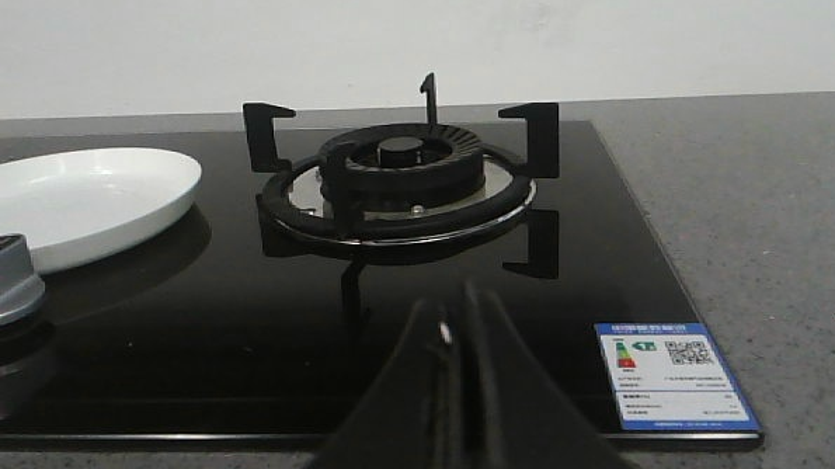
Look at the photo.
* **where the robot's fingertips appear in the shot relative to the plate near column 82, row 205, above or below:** Below.
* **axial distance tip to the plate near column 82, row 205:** 0.326 m.
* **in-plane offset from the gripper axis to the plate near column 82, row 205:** 0.248 m left and 0.121 m down.
